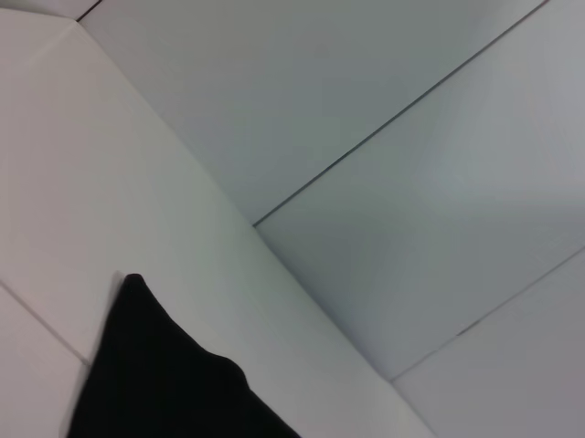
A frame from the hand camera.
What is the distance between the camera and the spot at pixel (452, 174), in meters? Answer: About 0.903m from the camera.
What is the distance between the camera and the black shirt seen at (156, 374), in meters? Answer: About 0.356m from the camera.
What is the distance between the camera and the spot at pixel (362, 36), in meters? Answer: About 0.846m from the camera.
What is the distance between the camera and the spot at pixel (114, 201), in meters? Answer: About 0.499m from the camera.
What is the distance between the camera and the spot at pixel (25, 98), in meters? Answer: About 0.483m from the camera.
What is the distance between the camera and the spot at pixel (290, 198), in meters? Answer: About 0.915m from the camera.
